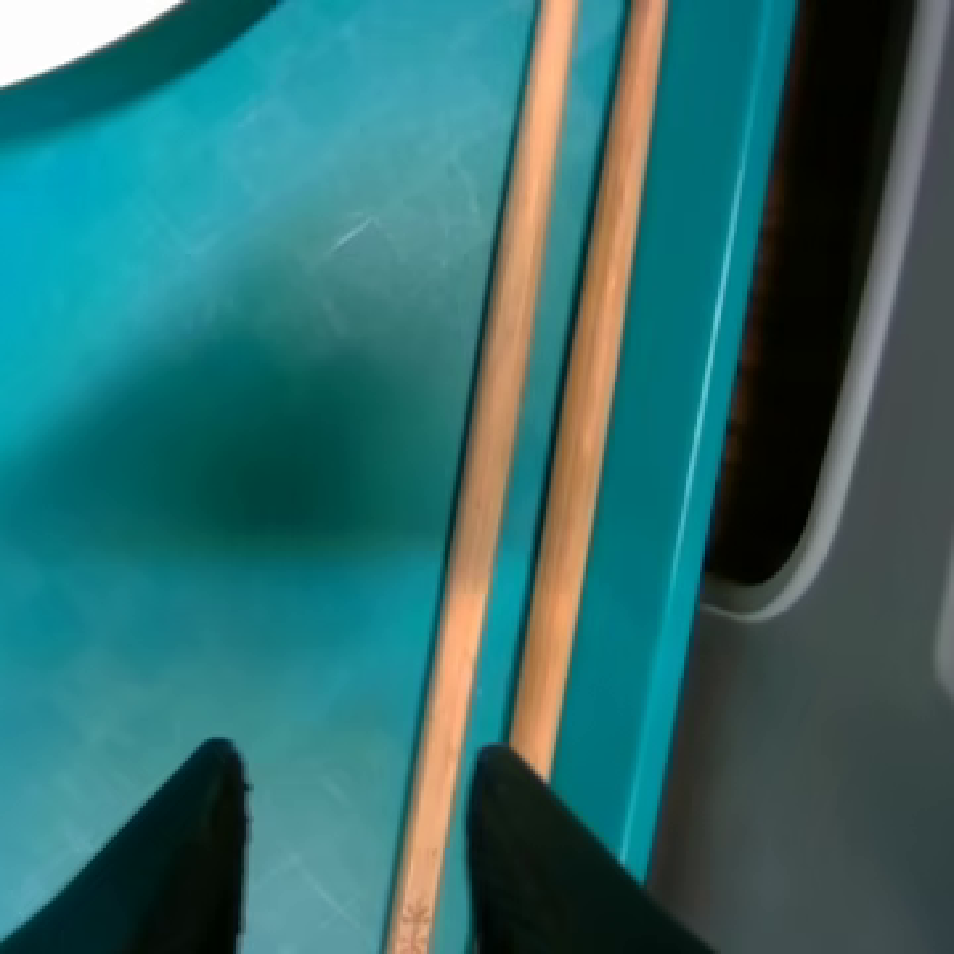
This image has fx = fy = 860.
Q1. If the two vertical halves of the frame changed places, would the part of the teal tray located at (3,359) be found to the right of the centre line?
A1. yes

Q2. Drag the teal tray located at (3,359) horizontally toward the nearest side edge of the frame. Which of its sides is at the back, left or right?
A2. right

